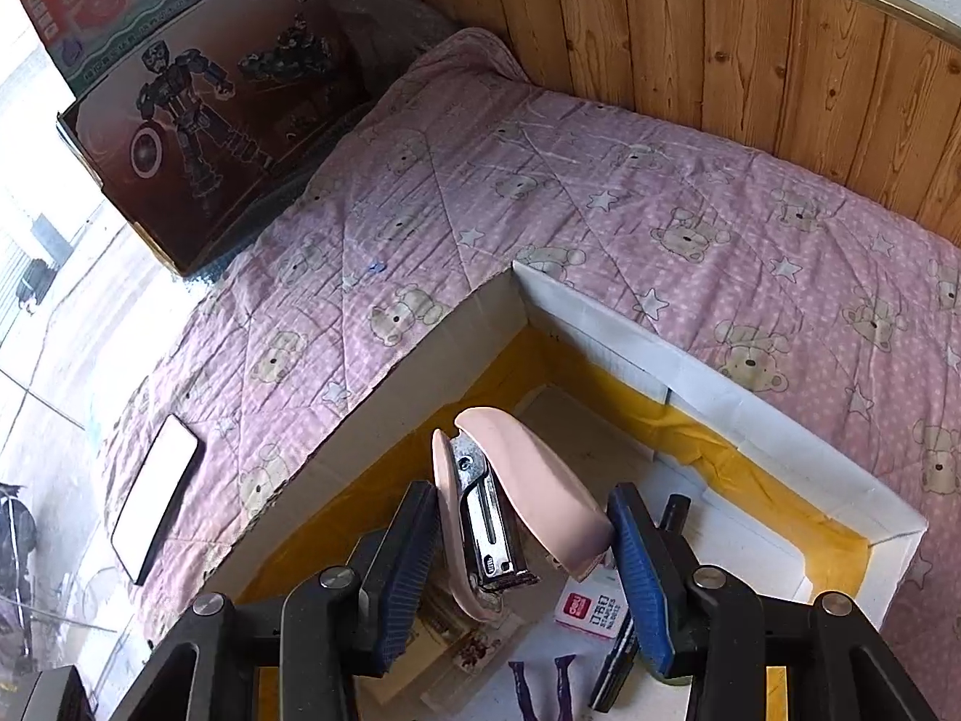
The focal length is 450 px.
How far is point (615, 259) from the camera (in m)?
0.353
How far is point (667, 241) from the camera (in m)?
0.353
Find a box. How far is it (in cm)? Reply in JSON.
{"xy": [625, 406], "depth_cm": 22.8}
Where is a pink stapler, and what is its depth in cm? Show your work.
Position in the image: (495, 472)
Edge pixels: (442, 531), (572, 472)
Apparent span = √((572 − 442)² + (531 − 472)²) = 143 px
Physical span ≈ 3.8 cm
Distance from the camera = focal length × physical span ÷ apparent span = 450 × 3.8 ÷ 143 = 12.0 cm
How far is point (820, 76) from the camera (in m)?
0.285
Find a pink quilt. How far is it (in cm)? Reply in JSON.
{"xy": [858, 321], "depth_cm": 28.3}
